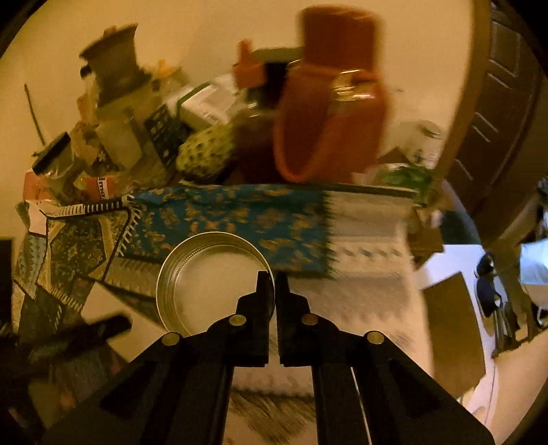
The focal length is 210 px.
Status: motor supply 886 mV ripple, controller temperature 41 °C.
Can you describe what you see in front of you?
I see a cluttered table covered with patterned cloths, with jars, bottles, a bumpy fruit and a shiny reddish-brown object toward the back. Black gripper parts and a pale round ring shape are in the foreground. A beige wall is behind the table, and a pair of dark glasses lies on the right.
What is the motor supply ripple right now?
886 mV
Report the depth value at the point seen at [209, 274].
The point seen at [209, 274] sits about 140 millimeters away.
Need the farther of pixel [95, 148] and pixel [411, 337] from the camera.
Pixel [95, 148] is farther.
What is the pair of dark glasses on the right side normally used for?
They are normally worn over the eyes to shield them from bright light or to help with seeing.
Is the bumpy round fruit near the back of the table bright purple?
No, it's yellowish green.
